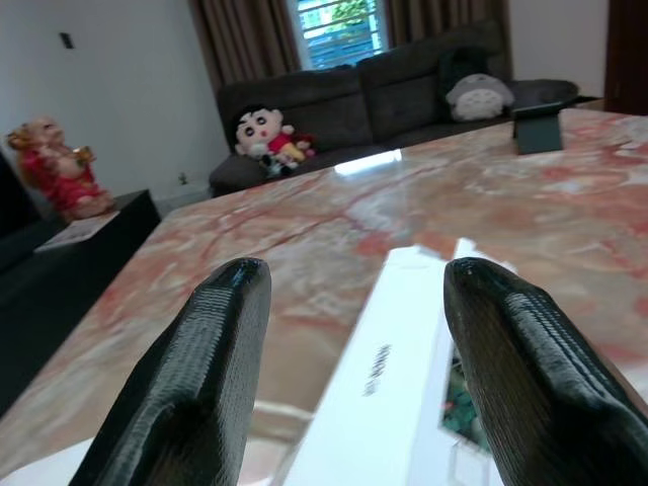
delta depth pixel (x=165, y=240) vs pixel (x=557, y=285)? 35.3 cm.
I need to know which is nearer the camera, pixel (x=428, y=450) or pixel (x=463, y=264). Pixel (x=463, y=264).
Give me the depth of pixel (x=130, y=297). 51.4 cm.
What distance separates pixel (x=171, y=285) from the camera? 51.7 cm.
